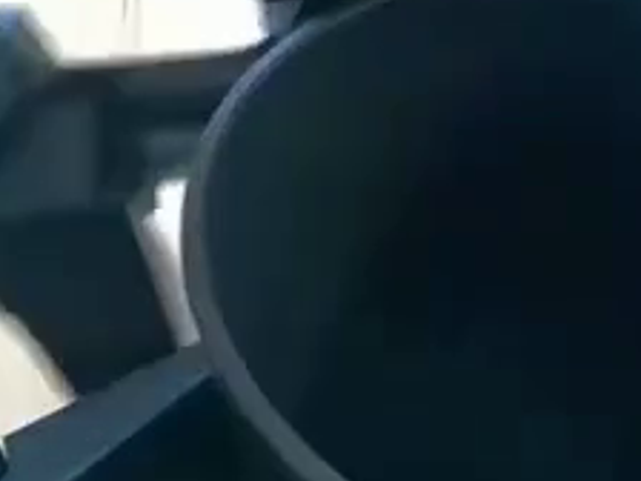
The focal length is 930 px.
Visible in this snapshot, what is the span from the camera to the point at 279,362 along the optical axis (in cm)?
10.3

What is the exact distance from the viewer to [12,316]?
12.8 centimetres

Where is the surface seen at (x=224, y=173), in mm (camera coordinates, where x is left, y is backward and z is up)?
(8, -86, 6)

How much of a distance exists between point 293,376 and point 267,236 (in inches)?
0.77

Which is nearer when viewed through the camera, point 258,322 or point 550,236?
point 258,322

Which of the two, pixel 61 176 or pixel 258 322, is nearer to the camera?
pixel 258 322

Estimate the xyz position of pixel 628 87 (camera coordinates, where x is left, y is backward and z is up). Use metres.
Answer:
(-0.036, -0.105, 0.018)

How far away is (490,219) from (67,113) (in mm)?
55

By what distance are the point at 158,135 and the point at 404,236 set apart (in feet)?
0.14

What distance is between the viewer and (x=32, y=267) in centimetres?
12.4

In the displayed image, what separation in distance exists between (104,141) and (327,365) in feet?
0.14

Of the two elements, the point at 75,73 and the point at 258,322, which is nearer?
the point at 258,322

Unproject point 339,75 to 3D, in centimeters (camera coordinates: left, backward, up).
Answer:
(-0.2, -9.8, 1.7)

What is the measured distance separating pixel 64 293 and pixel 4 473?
2.04 inches

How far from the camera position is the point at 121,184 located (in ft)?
0.42

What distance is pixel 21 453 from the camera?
3.16 inches

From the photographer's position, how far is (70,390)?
0.444ft

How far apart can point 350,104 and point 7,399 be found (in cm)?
15.7

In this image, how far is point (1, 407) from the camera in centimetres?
22.9

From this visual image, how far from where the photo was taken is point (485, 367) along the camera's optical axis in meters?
0.13

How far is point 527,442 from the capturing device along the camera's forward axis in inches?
5.13
